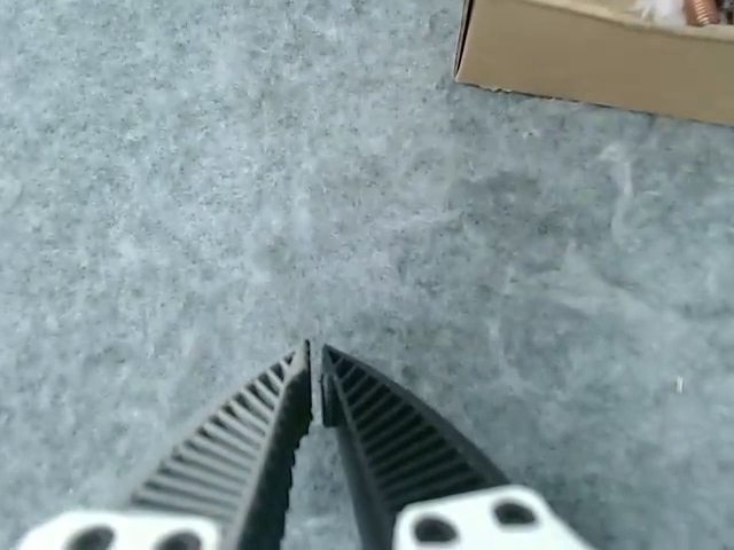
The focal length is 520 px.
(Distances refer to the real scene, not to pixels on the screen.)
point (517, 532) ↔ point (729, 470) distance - 10.4 cm
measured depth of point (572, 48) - 15.4 cm
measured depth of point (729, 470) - 13.9 cm
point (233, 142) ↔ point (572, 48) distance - 11.1 cm
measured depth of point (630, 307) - 15.4 cm
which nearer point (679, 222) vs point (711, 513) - point (711, 513)
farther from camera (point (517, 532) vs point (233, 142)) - point (233, 142)
